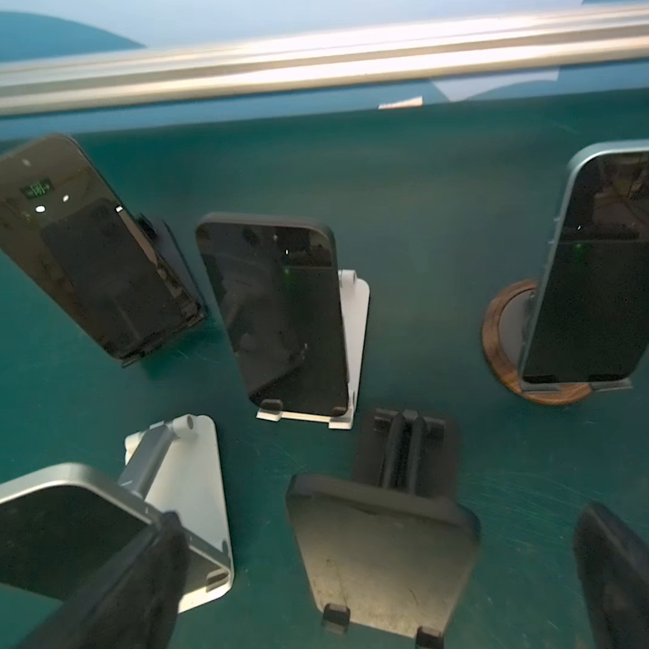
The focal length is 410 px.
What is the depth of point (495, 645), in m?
0.241
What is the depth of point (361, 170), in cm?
40.6
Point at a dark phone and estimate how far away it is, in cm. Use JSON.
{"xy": [270, 259], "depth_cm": 20.7}
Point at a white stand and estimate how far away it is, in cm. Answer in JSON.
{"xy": [355, 289], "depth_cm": 33.5}
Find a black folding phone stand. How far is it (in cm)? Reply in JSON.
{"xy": [388, 537], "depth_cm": 15.6}
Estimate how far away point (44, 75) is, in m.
0.369
